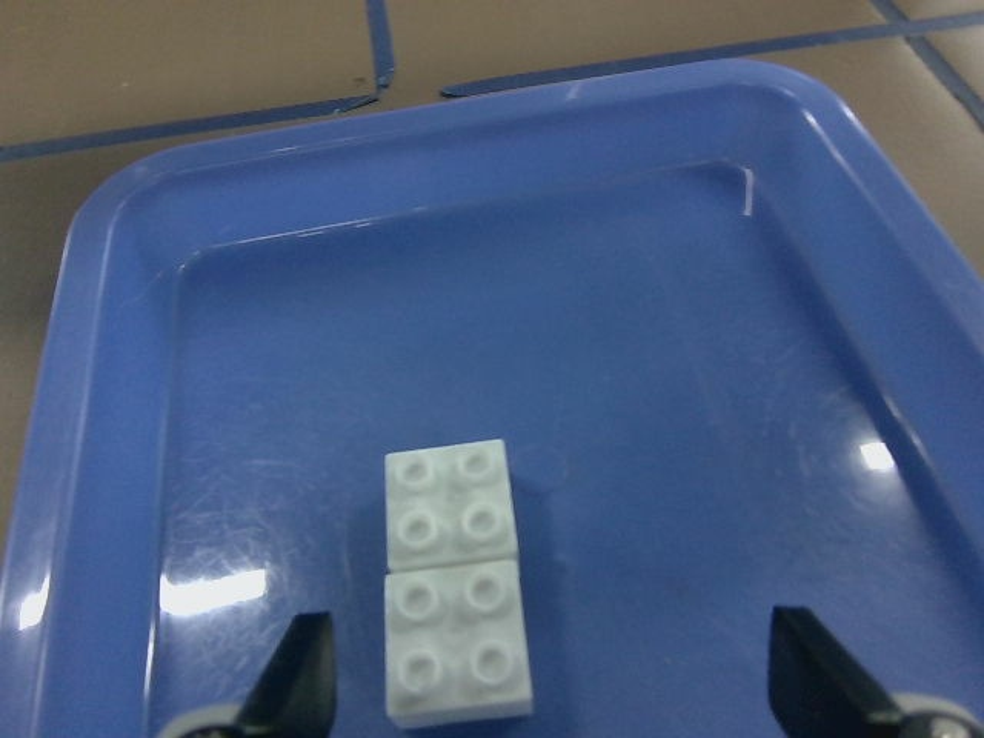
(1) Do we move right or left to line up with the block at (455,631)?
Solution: I'd say left.
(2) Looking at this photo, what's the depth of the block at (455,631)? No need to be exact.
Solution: The camera is 7 inches from the block at (455,631).
